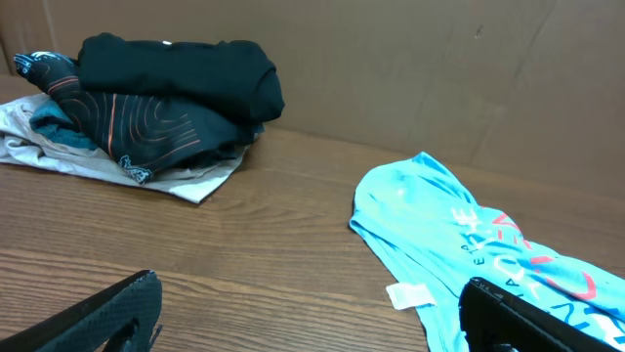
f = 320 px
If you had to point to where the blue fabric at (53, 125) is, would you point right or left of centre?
Left.

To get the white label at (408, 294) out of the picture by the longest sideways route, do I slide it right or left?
Left.

